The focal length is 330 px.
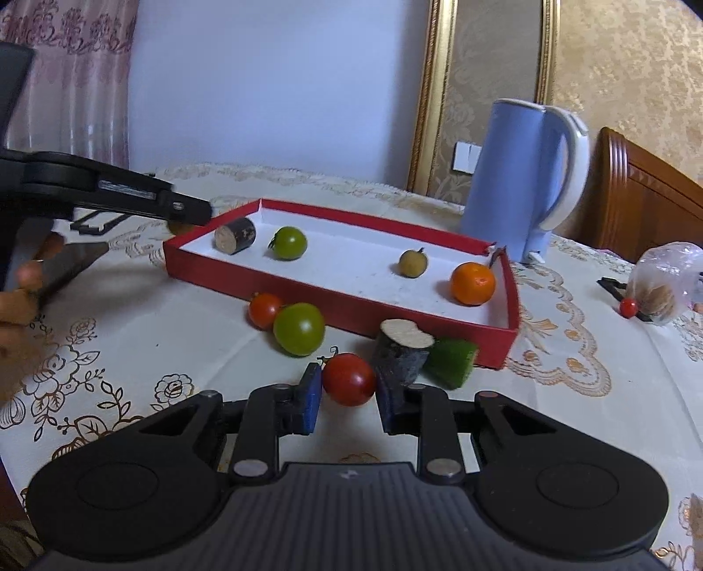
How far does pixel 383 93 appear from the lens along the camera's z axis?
93.1 centimetres

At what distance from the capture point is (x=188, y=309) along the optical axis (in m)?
0.25

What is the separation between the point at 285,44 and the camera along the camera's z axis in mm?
887

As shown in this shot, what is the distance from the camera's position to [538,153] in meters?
0.36

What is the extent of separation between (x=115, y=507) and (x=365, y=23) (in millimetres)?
1219

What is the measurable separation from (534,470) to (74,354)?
27.4 centimetres

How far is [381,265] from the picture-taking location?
35.7cm

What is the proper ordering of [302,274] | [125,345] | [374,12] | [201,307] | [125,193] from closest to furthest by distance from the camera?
[125,193], [125,345], [201,307], [302,274], [374,12]

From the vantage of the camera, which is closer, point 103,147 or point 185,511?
point 185,511

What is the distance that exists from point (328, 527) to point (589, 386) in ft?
0.87

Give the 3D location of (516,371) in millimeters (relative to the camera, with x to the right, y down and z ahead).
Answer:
(129, 60, 222)

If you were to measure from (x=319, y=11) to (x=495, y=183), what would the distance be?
3.128 ft

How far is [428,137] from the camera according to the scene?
0.88 m

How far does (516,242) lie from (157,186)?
440 mm

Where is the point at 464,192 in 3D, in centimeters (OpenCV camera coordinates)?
(36.3, -31.4, 94.7)

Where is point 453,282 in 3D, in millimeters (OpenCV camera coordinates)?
(100, -10, 300)

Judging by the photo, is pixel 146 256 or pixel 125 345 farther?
pixel 146 256

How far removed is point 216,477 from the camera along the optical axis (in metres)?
0.05

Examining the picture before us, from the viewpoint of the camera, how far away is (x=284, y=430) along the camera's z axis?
9.3cm

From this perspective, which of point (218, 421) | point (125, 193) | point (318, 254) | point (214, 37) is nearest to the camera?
point (218, 421)

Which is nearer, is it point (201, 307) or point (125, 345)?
point (125, 345)

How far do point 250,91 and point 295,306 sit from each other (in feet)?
3.64

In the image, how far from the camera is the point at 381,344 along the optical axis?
199 millimetres
